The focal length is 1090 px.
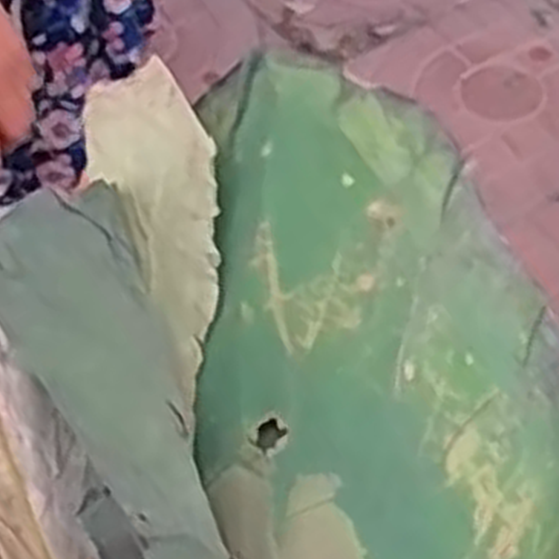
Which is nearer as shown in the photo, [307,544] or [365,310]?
[307,544]

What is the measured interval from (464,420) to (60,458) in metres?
0.130

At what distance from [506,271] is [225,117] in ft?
0.375

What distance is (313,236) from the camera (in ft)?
1.152

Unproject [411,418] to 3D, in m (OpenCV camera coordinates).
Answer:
(0.041, 0.044, 0.339)

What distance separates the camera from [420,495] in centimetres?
32.9

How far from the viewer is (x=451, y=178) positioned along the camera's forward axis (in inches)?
15.06

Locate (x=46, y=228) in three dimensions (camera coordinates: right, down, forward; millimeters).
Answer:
(-65, -14, 321)

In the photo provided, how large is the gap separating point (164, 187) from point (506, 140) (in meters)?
0.909

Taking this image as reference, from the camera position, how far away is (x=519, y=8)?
1.345 metres

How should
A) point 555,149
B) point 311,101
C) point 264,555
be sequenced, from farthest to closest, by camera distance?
point 555,149 → point 311,101 → point 264,555

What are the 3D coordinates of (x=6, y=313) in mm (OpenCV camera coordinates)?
(-73, 10, 302)

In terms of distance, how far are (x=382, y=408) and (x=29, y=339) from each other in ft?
0.348

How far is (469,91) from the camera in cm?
126.4

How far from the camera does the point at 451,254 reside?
38.2cm

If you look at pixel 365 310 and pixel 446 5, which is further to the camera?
pixel 446 5

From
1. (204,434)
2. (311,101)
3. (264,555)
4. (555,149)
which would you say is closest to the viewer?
(264,555)

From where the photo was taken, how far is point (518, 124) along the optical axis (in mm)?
1222

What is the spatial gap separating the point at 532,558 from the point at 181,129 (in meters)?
0.179

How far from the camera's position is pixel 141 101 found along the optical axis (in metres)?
0.380

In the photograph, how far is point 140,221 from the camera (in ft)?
1.190

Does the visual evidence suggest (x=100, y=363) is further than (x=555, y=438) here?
No

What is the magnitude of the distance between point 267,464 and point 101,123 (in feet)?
0.470
